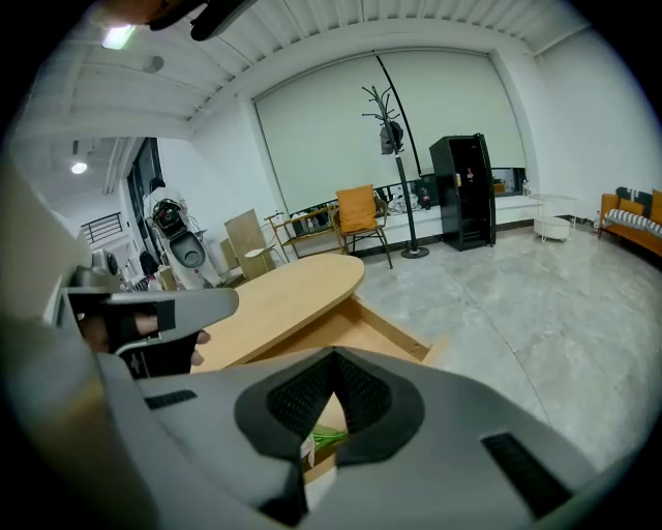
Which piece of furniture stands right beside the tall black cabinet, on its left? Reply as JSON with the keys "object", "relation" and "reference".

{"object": "coat rack", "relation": "next to", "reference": "black cabinet"}

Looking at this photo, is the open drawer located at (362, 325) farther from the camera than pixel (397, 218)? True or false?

False.

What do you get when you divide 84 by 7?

It's 12

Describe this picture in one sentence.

A gripper with black-padded jaws reaches toward a light wooden table in a bright room with white walls, a grey tiled floor and assorted furniture in the background.

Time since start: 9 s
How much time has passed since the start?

9 seconds have passed since the start.

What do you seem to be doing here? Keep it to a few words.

Reaching into a drawer

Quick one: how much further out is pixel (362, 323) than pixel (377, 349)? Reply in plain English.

By about 72 mm.

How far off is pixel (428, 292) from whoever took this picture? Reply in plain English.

938 mm from the camera.

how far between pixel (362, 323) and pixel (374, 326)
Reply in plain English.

About 41 mm, straight-line.

